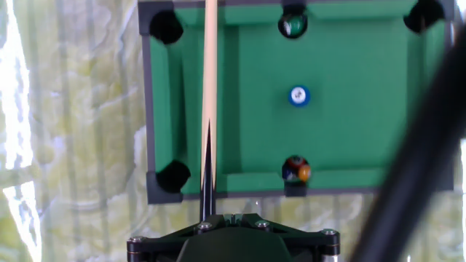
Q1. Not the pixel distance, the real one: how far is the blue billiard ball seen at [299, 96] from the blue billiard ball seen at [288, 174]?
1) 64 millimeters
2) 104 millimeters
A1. 2)

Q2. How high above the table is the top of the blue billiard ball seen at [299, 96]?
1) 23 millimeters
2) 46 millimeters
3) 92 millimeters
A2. 1)

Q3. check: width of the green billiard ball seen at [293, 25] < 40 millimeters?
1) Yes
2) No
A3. 1)

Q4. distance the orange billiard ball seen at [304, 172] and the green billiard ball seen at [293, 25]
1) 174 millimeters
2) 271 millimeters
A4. 1)

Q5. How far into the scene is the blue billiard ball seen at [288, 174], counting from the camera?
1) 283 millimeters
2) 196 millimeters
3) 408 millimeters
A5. 3)

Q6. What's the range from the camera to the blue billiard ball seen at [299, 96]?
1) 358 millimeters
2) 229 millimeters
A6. 1)

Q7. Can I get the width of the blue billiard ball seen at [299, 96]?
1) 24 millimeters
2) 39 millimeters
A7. 1)

